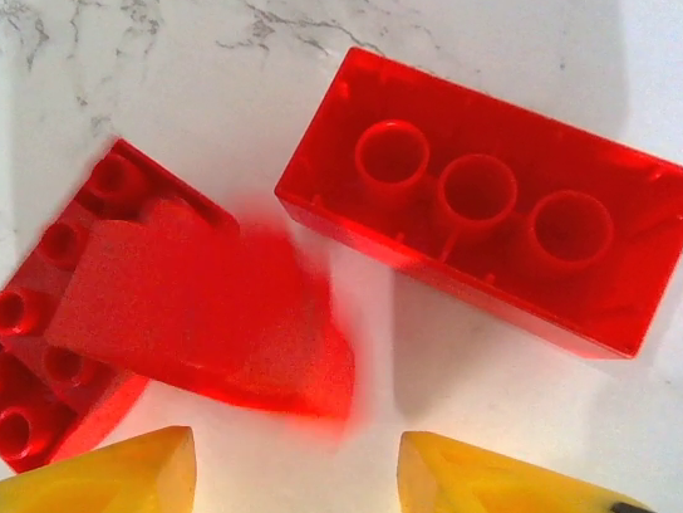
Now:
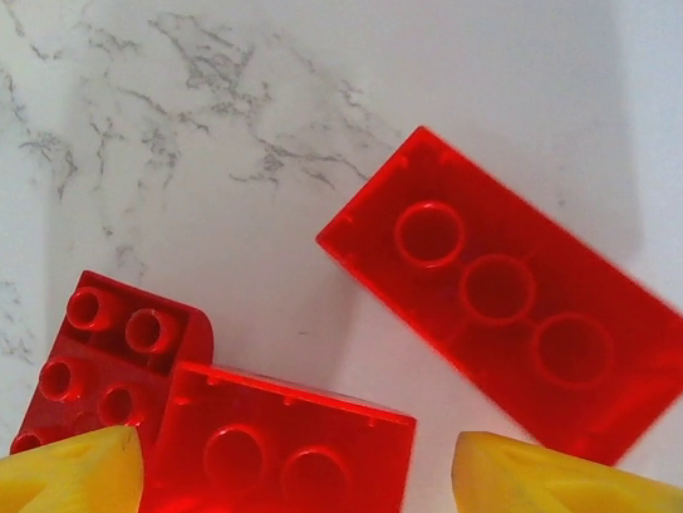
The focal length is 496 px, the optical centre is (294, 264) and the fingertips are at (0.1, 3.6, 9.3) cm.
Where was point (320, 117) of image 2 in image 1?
out of view
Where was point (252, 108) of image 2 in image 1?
out of view
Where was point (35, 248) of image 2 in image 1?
[1, 120]
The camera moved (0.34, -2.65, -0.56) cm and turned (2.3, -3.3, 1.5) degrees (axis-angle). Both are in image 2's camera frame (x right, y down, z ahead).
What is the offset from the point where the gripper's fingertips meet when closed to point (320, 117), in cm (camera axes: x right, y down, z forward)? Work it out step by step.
In image 1: out of view, so can't triangulate
Depth ≈ 12.9 cm
Right of the camera = (x - centre x) · depth / focal length = (320 - 294) · 12.9 / 496 = 0.7 cm
Down from the camera = (y - centre y) · depth / focal length = (117 - 264) · 12.9 / 496 = -3.8 cm
Offset = (right, down, depth) - fingertips = (0.7, -3.8, 12.9) - (0.1, 3.6, 9.3) = (0.6, -7.4, 3.6) cm
Between the fingers? no
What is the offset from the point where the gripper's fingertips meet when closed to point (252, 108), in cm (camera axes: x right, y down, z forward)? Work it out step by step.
In image 1: out of view, so can't triangulate
Depth ≈ 13.5 cm
Right of the camera = (x - centre x) · depth / focal length = (252 - 294) · 13.5 / 496 = -1.1 cm
Down from the camera = (y - centre y) · depth / focal length = (108 - 264) · 13.5 / 496 = -4.2 cm
Offset = (right, down, depth) - fingertips = (-1.1, -4.2, 13.5) - (0.1, 3.6, 9.3) = (-1.2, -7.8, 4.2) cm
Between the fingers? no
